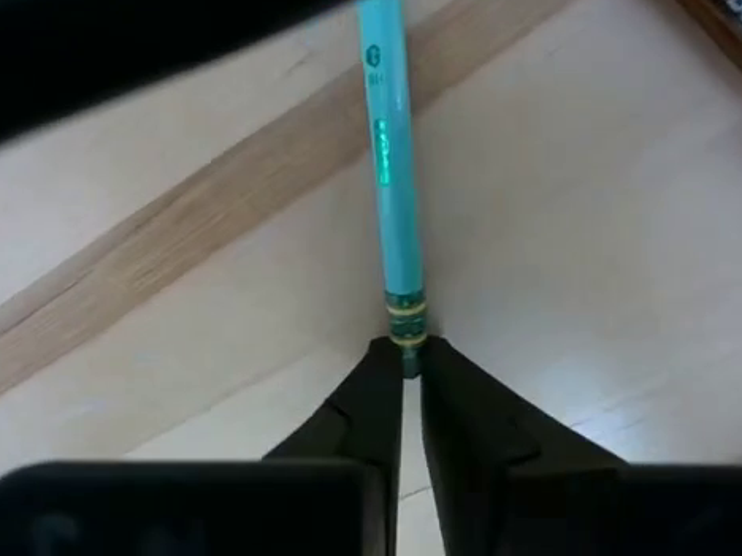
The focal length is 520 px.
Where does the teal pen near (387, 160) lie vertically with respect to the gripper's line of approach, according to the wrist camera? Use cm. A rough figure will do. up 4 cm
